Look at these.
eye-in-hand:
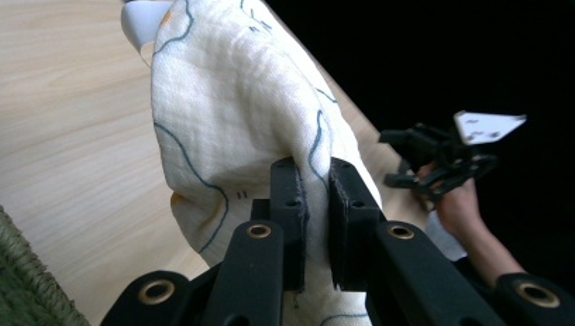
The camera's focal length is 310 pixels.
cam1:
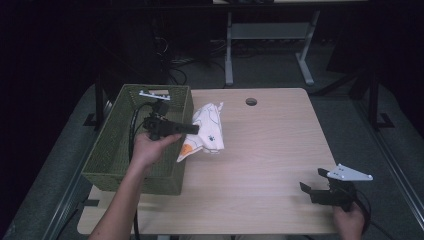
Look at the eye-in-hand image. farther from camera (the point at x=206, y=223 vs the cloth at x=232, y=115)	The point at x=206, y=223
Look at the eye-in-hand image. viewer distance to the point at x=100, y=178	256 millimeters
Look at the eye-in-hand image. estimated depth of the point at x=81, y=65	296 millimeters
